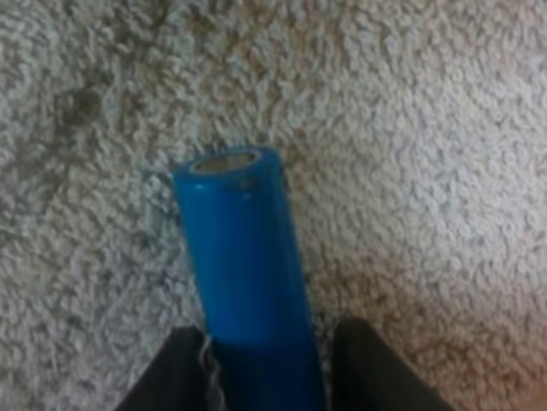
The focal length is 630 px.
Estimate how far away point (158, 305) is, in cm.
11.8
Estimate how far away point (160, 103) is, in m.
0.107
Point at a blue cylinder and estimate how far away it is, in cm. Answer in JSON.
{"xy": [231, 191], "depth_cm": 7.9}
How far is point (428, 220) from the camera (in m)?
0.113
